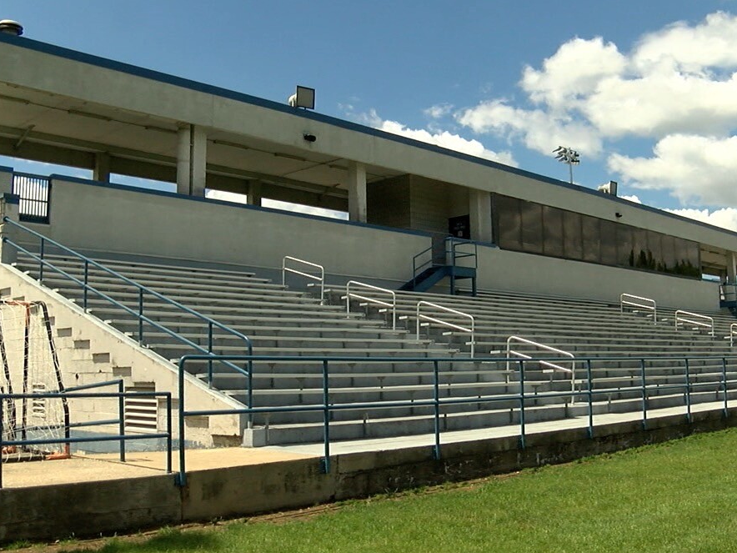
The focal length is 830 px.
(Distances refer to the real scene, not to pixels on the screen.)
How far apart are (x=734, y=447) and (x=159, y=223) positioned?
12.6 metres

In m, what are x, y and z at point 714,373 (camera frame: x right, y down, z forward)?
(9.32, 2.60, 22.00)

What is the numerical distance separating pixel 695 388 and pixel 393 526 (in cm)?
1454

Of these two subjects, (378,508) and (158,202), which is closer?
(378,508)

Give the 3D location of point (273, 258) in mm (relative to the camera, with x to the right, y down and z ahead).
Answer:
(-2377, -438, 20864)

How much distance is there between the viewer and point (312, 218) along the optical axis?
21.8m

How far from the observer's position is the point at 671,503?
8127 millimetres

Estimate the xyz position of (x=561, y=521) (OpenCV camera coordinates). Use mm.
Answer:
(1774, 2252, 7576)

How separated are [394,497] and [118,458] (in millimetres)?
3082

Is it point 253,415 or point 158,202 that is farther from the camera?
point 158,202

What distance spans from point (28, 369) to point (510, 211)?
18823mm

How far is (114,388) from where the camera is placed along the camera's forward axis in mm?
12779

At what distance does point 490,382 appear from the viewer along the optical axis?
15366 millimetres

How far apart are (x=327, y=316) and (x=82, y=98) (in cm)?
736

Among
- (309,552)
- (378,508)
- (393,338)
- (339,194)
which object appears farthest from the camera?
(339,194)

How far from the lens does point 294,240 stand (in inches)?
840

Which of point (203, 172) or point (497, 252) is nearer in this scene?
point (203, 172)

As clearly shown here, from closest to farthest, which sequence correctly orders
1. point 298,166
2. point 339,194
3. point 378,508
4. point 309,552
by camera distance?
1. point 309,552
2. point 378,508
3. point 298,166
4. point 339,194

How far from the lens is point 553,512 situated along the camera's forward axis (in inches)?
316

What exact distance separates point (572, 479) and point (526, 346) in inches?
350

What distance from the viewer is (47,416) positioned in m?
13.2

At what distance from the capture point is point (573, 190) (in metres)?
32.1

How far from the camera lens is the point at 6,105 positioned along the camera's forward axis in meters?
20.3
